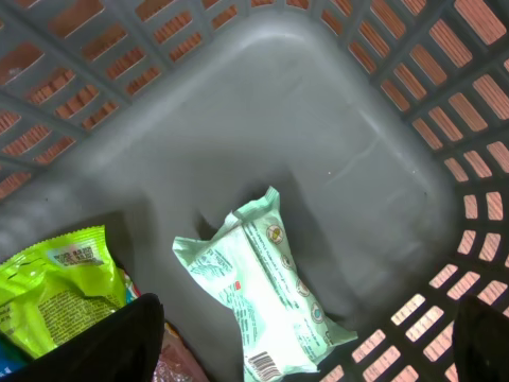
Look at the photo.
(1) If the green packet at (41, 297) were picked up and set down at the basket at (433, 117), which way would it have moved across the image: left or right?
Options: right | left
Solution: right
(2) Does a forward translation of 200 millimeters leave the gripper's fingertips short of the point level with the basket at (433, 117)?
Options: Yes | No
Solution: No
(3) Answer up or down. In the frame, which way is the basket at (433, 117) from the green packet?
Options: up | down
Solution: up
